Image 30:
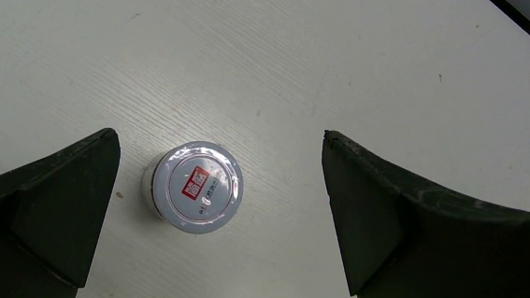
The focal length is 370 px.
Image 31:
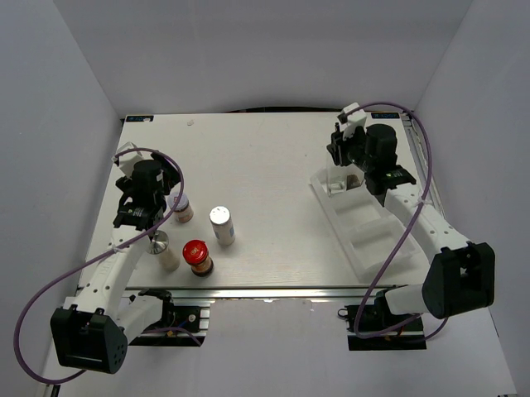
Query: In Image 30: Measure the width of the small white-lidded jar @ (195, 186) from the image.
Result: 6.1 centimeters
